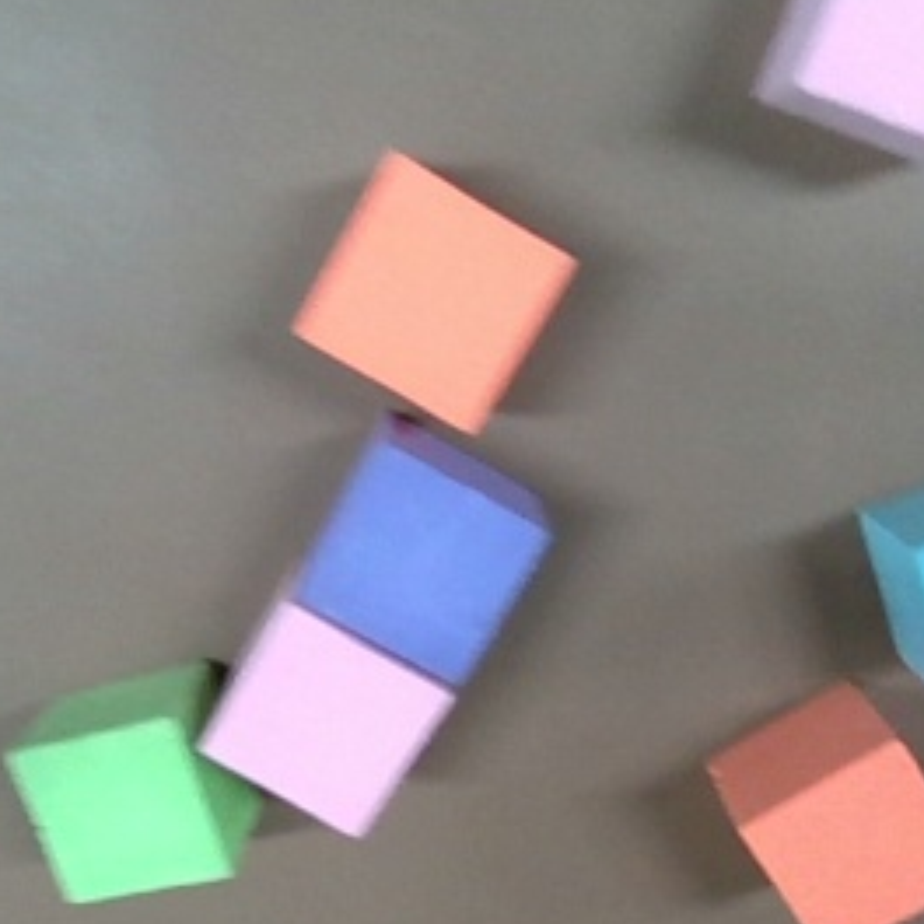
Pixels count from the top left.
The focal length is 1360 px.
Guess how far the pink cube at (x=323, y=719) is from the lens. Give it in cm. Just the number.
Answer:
43.5
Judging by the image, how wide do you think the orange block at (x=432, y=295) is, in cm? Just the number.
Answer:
6.3
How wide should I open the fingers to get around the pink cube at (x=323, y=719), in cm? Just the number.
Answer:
6.4
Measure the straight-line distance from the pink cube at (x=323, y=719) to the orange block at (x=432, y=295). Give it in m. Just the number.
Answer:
0.136
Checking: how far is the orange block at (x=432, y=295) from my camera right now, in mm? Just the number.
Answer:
396
